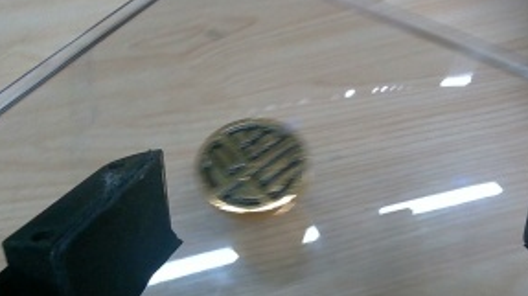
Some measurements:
Quick check: width of the round gold emblem? -> 32 millimetres
How far is the round gold emblem from me, looking through this camera? -> 118 millimetres
